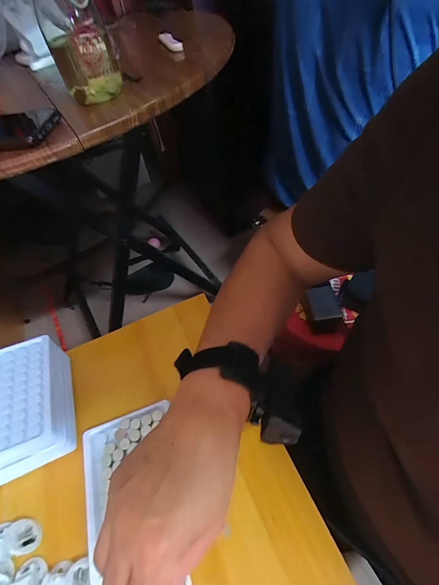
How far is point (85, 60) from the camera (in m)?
0.35
